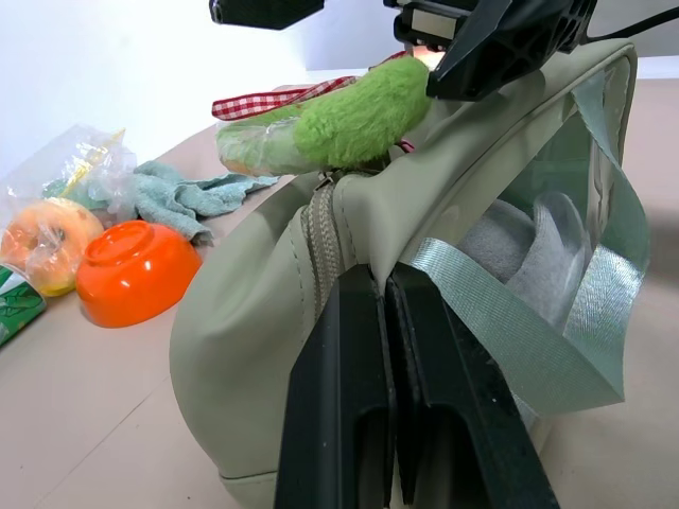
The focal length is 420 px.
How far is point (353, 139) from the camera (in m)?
0.114
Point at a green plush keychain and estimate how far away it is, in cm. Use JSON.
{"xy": [345, 127], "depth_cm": 11.4}
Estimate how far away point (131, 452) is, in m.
0.243
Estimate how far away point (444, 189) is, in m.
0.110
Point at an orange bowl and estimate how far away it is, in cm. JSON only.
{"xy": [138, 269], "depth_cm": 33.3}
